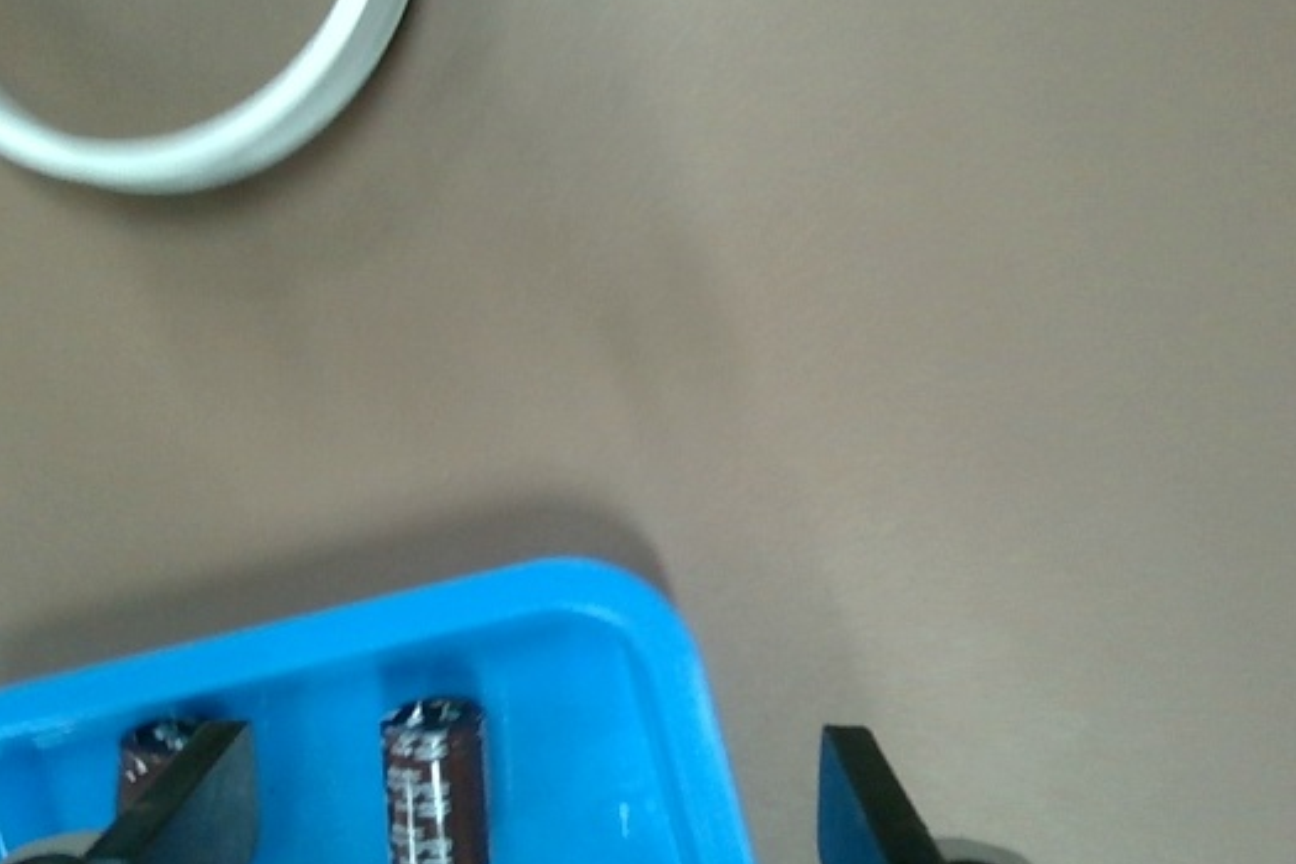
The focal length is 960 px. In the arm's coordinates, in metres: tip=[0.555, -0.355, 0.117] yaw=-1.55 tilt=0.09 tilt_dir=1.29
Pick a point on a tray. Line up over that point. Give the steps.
Tray: at (628, 702)
Going straight down, the gripper lands at: (589, 632)
Gap right in the image ≈ 0.008 m
Gap up in the image ≈ -0.029 m
Image right, in the arm's axes = (cos(yaw), sin(yaw)) = (cos(-1.55), sin(-1.55)) = (0.021, -1.000)
Image up, in the arm's axes = (-sin(yaw), cos(yaw)) = (1.000, 0.021)
Move = gap right · image right + gap up · image up = 0.008 · (0.021, -1.000) + (-0.029) · (1.000, 0.021) = (-0.029, -0.009) m
Goal = tip + move = (0.555, -0.355) + (-0.029, -0.009) = (0.526, -0.364) m
Distance to move = √((-0.029)² + (-0.009)²) = 0.030 m
Lined up before the move (within 0.02 m)? 0.030 ≥ 0.02, so no
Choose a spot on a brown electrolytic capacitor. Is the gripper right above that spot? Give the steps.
Brown electrolytic capacitor: at (433, 796)
Going straight down, the gripper lands at: (589, 632)
Gap right in the image ≈ -0.039 m
Gap up in the image ≈ -0.038 m
Image right, in the arm's axes = (cos(yaw), sin(yaw)) = (cos(-1.55), sin(-1.55)) = (0.021, -1.000)
Image up, in the arm's axes = (-sin(yaw), cos(yaw)) = (1.000, 0.021)
Move = gap right · image right + gap up · image up = -0.039 · (0.021, -1.000) + (-0.038) · (1.000, 0.021) = (-0.039, 0.038) m
Goal = tip + move = (0.555, -0.355) + (-0.039, 0.038) = (0.516, -0.317) m
Distance to move = √((-0.039)² + 0.038²) = 0.054 m
Lined up (within 0.02 m)? 0.054 ≥ 0.02, so no
